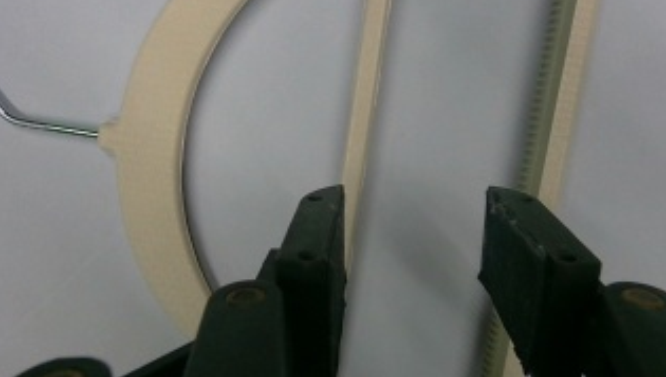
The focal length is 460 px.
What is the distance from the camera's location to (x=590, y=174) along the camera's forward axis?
0.133m

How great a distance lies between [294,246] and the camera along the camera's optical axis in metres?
0.078

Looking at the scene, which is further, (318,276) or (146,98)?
(146,98)

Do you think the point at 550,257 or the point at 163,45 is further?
the point at 163,45

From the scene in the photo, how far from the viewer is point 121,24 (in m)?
0.138

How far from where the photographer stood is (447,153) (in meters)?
0.135

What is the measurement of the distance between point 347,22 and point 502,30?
0.045m

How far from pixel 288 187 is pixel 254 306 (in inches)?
2.88

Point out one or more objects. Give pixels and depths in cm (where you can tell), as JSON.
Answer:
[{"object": "ribbed bar", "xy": [550, 100], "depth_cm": 13.0}, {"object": "hanger", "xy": [155, 100]}]

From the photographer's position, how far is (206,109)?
139 mm

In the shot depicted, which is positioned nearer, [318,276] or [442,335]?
[318,276]

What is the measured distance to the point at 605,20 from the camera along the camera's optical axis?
0.127 metres

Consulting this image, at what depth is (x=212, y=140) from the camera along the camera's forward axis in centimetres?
14.0

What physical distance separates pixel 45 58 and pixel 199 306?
85 millimetres

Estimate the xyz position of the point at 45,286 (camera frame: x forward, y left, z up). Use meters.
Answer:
(0.150, 0.088, -0.030)

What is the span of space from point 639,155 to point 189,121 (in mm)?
135

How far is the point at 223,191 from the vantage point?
14.2cm

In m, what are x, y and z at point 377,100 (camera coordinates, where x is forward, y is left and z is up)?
(0.135, -0.013, 0.026)
